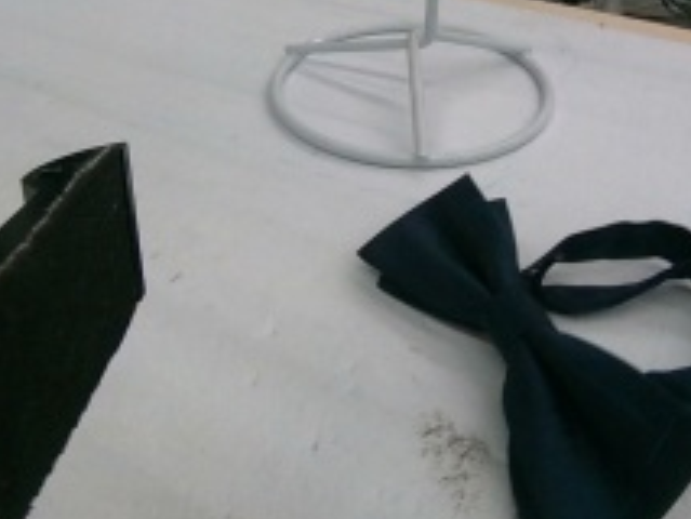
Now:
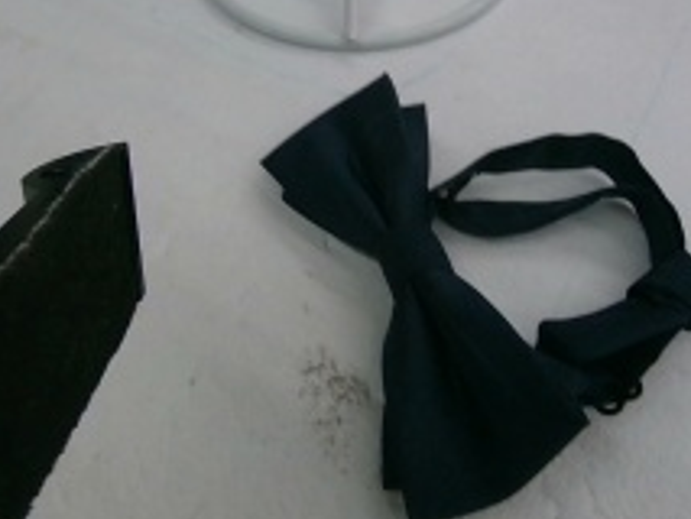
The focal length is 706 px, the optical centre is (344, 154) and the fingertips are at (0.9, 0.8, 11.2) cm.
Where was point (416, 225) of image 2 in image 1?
[517, 291]
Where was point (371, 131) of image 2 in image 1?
[461, 219]
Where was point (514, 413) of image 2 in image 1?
[645, 440]
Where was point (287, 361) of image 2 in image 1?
[405, 425]
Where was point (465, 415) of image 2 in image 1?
[595, 453]
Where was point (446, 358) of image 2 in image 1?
[567, 402]
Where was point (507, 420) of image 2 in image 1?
[639, 448]
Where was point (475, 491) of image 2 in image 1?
out of view
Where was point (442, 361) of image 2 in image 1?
[564, 406]
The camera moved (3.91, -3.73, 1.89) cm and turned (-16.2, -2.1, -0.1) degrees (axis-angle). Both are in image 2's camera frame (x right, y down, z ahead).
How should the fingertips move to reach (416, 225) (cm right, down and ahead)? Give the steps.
In image 1: (517, 291)
Lens distortion: small
Corrected for the turn = (517, 291) rotated by (16.2, 2.1, 0.1) degrees = (542, 90)
Shift in y = 90 − 225 = -135 px
Pixels from centre = 90 − 154 = -64 px
Depth = (focal length × move down − pixels from centre × move ahead) / shift = (706 × (-3.73) − (-64) × 1.89) / (-135) = (-2633.38 − (-120.96)) / (-135) = -2512.42 / (-135) = 18.6 cm
Right of the camera = (x − centre x) × depth / focal length = (416 − 344) × 18.6 / 706 = 1.9 cm
Down from the camera = (y − centre y) × depth / focal length = (225 − 154) × 18.6 / 706 = 1.9 cm
Offset = (right, down, depth) − fingertips = (1.9, 1.9, 18.6) − (0.9, 0.8, 11.2) = (1.0, 1.1, 7.4) cm
Is that point where the fingertips would close? no
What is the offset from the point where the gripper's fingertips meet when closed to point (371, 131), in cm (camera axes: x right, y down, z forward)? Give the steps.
In image 1: (461, 219)
Lens distortion: small
Corrected for the turn = (461, 219) rotated by (16.2, 2.1, 0.1) degrees = (490, 18)
Shift in x = 490 − 371 = 119 px
Pixels from centre = 490 − 344 = 146 px
Depth = (focal length × move right − pixels from centre × move ahead) / shift = (706 × 3.91 − 146 × 1.89) / 119 = (2760.46 − 275.94) / 119 = 2484.52 / 119 = 20.9 cm
Right of the camera = (x − centre x) × depth / focal length = (371 − 344) × 20.9 / 706 = 0.8 cm
Down from the camera = (y − centre y) × depth / focal length = (131 − 154) × 20.9 / 706 = -0.7 cm
Offset = (right, down, depth) − fingertips = (0.8, -0.7, 20.9) − (0.9, 0.8, 11.2) = (-0.1, -1.5, 9.7) cm
Is that point where the fingertips would close? no
